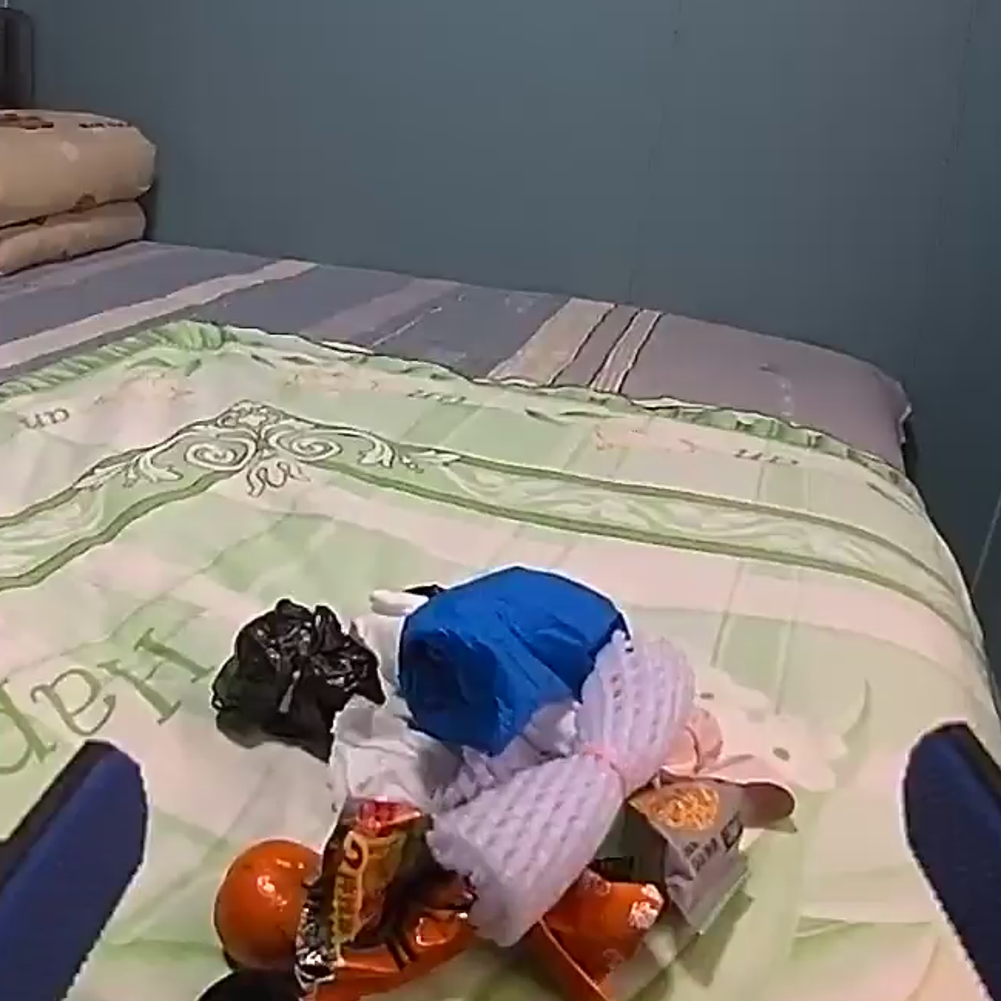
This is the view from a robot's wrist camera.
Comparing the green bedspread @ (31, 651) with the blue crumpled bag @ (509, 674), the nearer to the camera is the blue crumpled bag.
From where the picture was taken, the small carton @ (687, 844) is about 13.6 inches away.
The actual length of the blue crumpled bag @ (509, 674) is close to 3.9 inches.
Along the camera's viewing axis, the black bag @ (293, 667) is 17.3 inches out.
